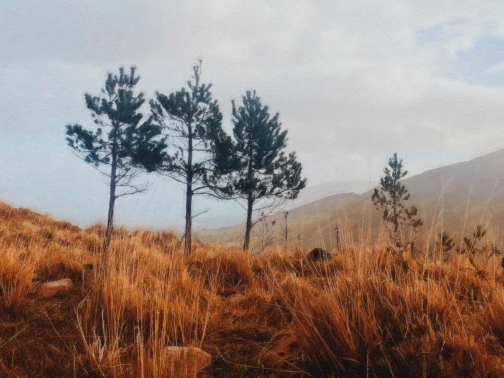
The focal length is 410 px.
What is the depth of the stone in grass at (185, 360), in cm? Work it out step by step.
Edges: (164, 357), (211, 362)
True span ≈ 33.4 cm
Span in pixels = √((211 - 164)² + (362 - 357)²) = 47 px
Distance from the camera = focal length · true span / span in pixels = 410 · 33.4 / 47 = 291.4 cm
